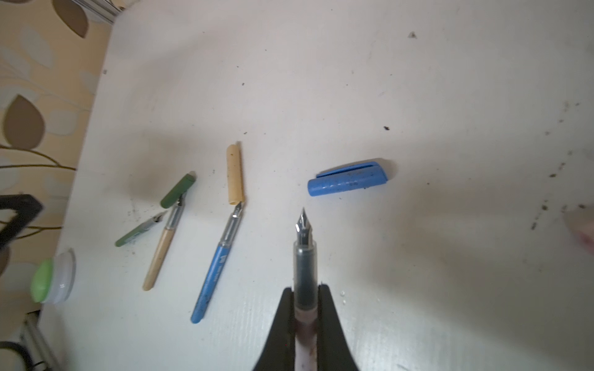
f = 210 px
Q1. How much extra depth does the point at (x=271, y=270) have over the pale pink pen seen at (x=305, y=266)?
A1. How much farther the point at (x=271, y=270) is than the pale pink pen seen at (x=305, y=266) from the camera: 3.7 inches.

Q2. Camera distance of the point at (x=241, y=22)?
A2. Measured from the camera, the point at (x=241, y=22) is 10.3 inches away.

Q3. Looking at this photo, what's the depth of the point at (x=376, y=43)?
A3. The range from the camera to the point at (x=376, y=43) is 6.6 inches.

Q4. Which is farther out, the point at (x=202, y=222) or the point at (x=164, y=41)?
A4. Of the point at (x=202, y=222) and the point at (x=164, y=41), the one sitting further away is the point at (x=164, y=41).

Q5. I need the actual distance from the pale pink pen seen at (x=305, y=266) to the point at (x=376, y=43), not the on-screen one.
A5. The pale pink pen seen at (x=305, y=266) and the point at (x=376, y=43) are 6.6 inches apart.

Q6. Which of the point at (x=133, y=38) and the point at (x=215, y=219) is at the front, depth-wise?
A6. Of the point at (x=133, y=38) and the point at (x=215, y=219), the lower depth value goes to the point at (x=215, y=219).

